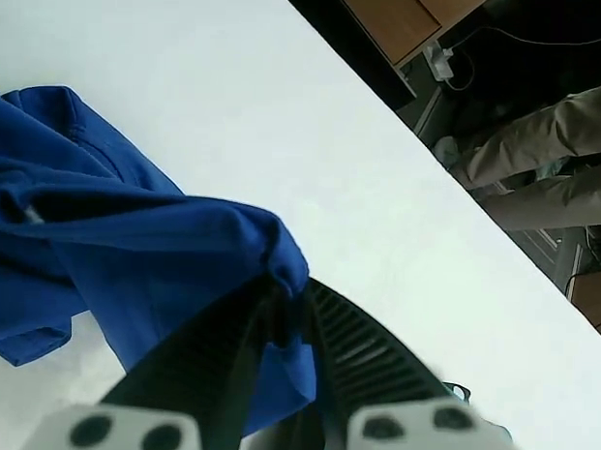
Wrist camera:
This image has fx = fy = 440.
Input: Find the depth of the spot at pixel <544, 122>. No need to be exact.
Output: The depth is 106 centimetres.
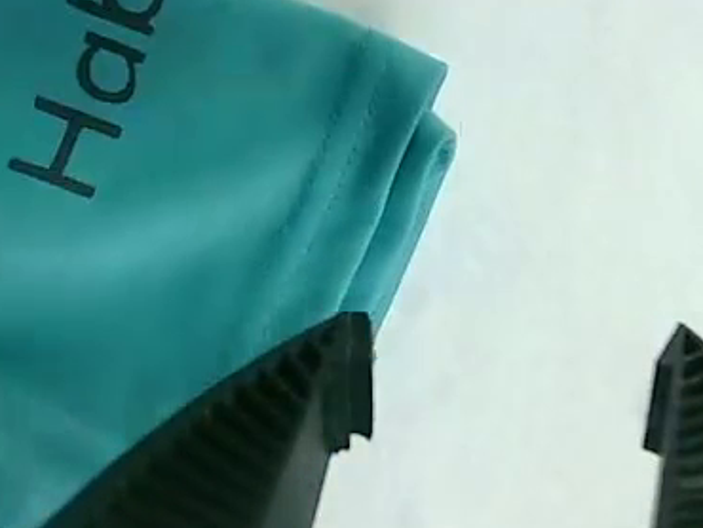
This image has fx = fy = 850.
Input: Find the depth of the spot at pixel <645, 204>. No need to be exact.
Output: The depth is 21 centimetres.
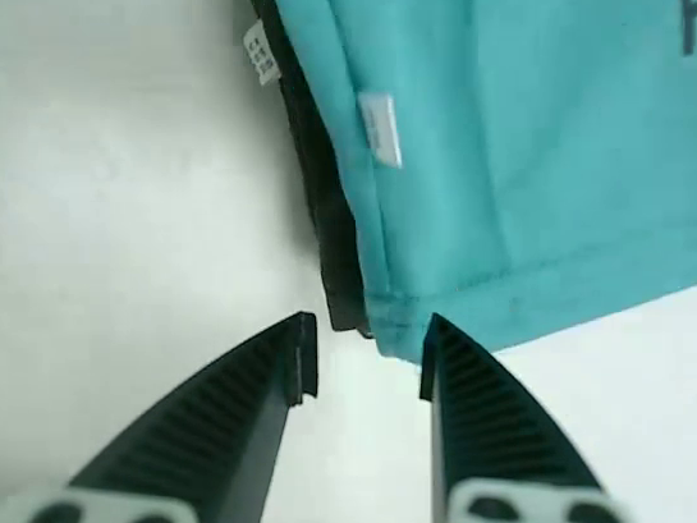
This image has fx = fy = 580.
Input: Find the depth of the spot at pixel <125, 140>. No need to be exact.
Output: The depth is 19 centimetres.
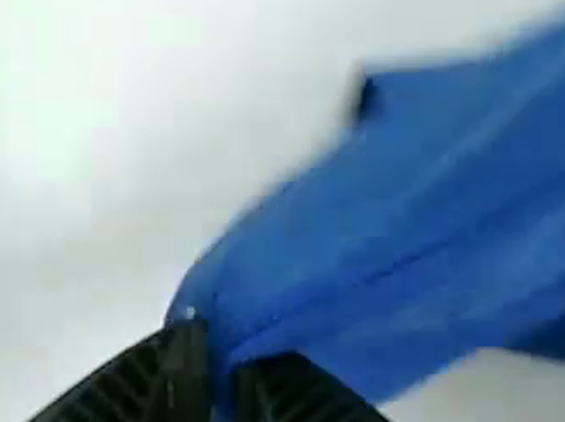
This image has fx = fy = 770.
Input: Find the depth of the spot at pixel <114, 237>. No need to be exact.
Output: The depth is 27 centimetres.
